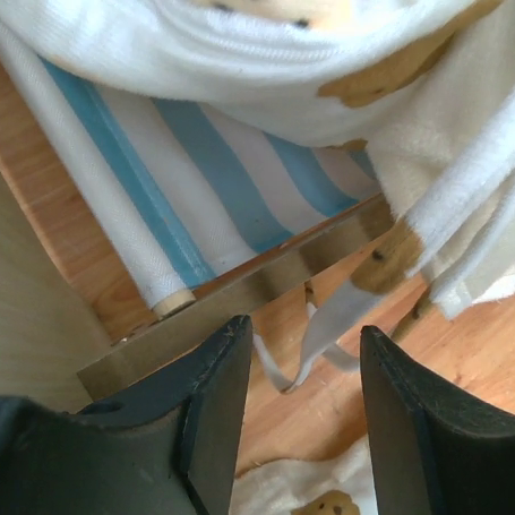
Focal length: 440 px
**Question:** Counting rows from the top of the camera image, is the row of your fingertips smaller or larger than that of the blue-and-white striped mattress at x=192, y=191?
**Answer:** larger

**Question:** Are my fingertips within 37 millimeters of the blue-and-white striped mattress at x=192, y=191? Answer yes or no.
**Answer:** no

